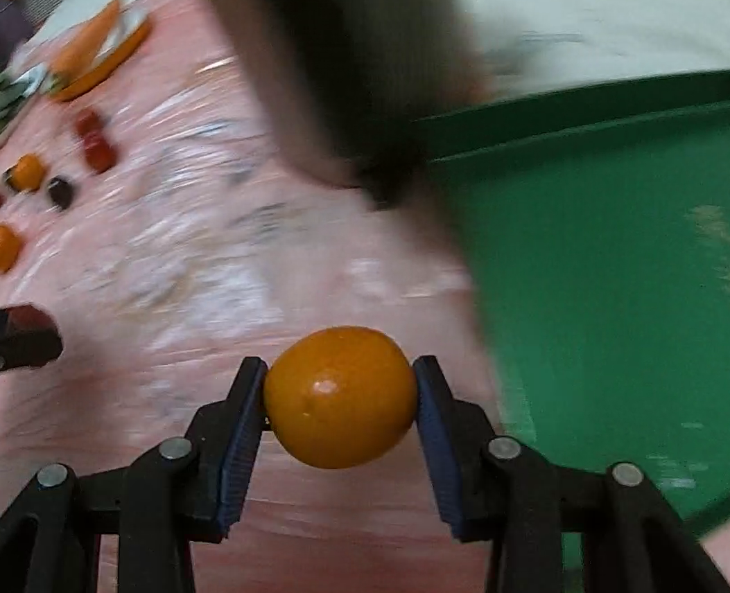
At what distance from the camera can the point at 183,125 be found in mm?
287

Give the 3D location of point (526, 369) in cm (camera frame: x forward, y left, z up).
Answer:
(17.1, -6.9, -3.2)

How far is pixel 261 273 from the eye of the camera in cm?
21.8

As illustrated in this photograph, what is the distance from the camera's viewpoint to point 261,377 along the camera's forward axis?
0.110 meters

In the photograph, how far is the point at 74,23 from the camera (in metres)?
0.516

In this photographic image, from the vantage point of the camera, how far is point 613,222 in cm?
18.8

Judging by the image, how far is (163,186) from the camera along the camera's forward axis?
10.31 inches

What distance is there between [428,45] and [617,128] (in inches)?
5.09

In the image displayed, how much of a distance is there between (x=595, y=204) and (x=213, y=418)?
20.1cm

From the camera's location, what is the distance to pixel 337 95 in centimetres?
17.4

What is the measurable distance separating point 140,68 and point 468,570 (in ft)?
1.578

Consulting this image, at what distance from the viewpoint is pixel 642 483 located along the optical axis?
6.5cm

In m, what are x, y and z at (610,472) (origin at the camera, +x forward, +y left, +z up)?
(0.071, -0.050, -0.037)

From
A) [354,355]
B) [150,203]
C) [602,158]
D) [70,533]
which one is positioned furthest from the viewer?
[150,203]

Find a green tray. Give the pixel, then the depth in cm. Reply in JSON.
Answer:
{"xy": [697, 277], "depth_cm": 16.6}

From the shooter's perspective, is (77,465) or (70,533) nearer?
(70,533)

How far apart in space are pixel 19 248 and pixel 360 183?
0.307m

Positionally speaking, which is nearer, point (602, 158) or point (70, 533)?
point (70, 533)
